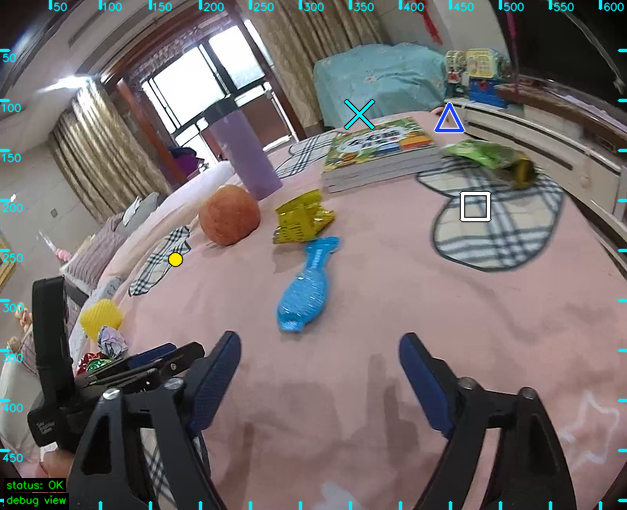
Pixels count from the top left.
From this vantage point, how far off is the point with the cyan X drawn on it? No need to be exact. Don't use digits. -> one hundred thirty-four centimetres
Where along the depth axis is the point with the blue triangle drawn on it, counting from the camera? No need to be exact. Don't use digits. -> one hundred fourteen centimetres
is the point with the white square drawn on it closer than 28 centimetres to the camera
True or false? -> true
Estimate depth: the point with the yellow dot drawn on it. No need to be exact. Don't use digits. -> forty centimetres
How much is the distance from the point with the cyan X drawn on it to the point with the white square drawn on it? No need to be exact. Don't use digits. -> one hundred fifty centimetres
